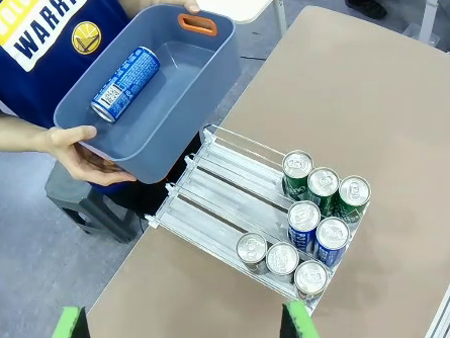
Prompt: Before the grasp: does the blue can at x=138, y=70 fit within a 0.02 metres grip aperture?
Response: no

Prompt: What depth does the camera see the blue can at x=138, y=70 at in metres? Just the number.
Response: 0.574

